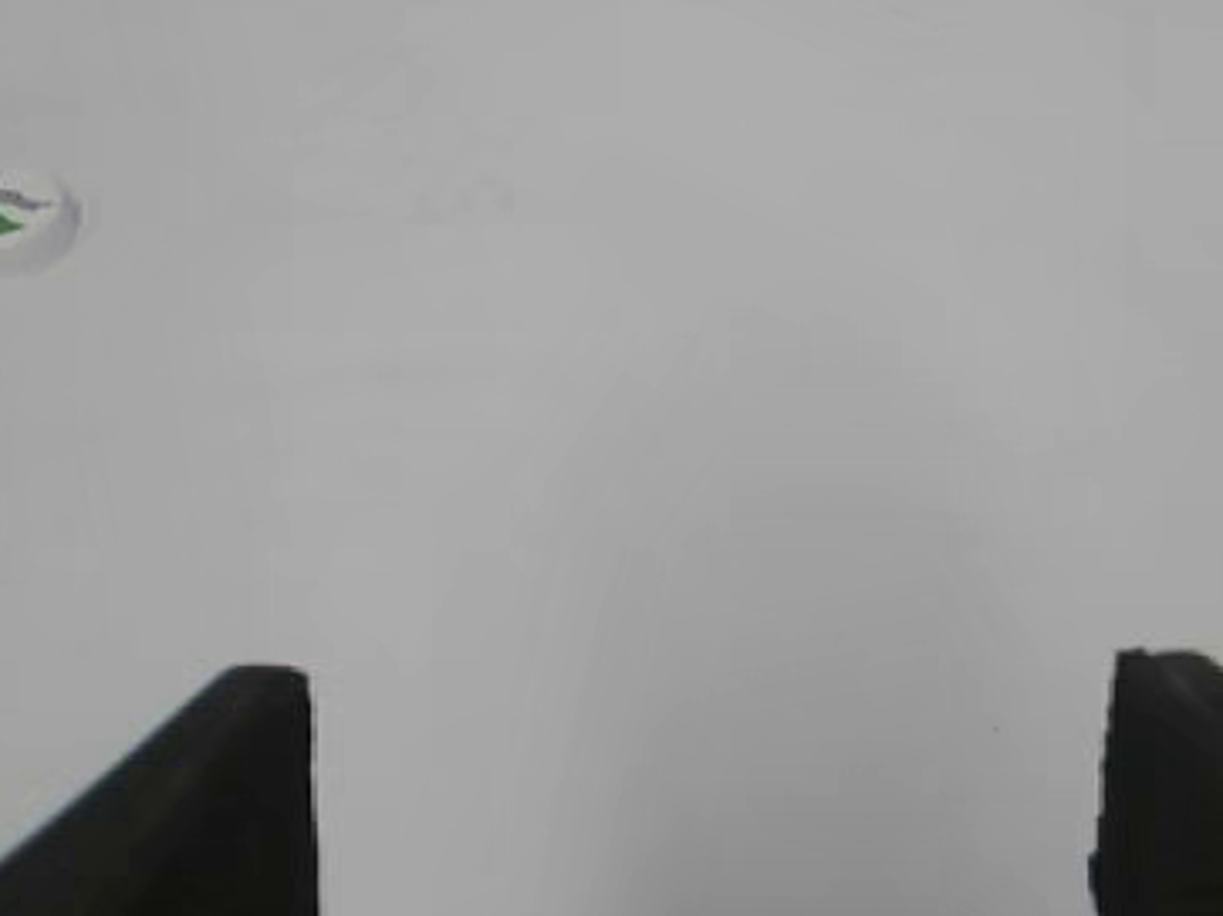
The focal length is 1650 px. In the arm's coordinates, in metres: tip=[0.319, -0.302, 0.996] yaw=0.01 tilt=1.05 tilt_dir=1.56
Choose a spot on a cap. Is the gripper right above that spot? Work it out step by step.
Cap: at (18, 218)
Going straight down, the gripper lands: below the image
Error right in the image ~ -0.183 m
Error up in the image ~ 0.279 m
Image right, in the arm's axes = (cos(yaw), sin(yaw)) = (cos(0.01), sin(0.01)) = (1.000, 0.010)
Image up, in the arm's axes = (-sin(yaw), cos(yaw)) = (-0.010, 1.000)
Move = error right * image right + error up * image up = -0.183 * (1.000, 0.010) + 0.279 * (-0.010, 1.000) = (-0.186, 0.277) m
Target = tip + move = (0.319, -0.302) + (-0.186, 0.277) = (0.133, -0.025) m
Distance to move = sqrt((-0.186)**2 + 0.277**2) = 0.334 m
Lined up (within 0.02 m)? 0.334 >= 0.02, so no
